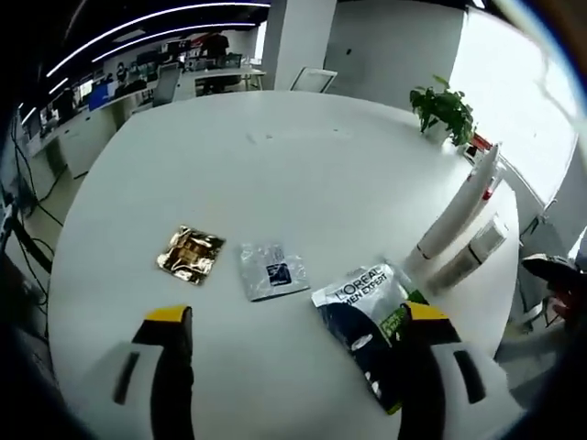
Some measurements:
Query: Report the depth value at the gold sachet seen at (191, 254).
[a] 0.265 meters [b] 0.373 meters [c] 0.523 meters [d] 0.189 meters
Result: d
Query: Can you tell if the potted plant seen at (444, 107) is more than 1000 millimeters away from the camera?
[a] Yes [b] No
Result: b
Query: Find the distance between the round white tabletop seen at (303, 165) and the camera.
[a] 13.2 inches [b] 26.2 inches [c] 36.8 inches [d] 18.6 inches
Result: a
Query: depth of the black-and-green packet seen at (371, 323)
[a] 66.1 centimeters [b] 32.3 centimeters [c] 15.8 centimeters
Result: c
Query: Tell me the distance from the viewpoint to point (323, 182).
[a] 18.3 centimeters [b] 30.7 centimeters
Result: b
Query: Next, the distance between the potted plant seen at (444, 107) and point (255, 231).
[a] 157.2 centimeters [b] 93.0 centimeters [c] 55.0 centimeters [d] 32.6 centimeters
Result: b
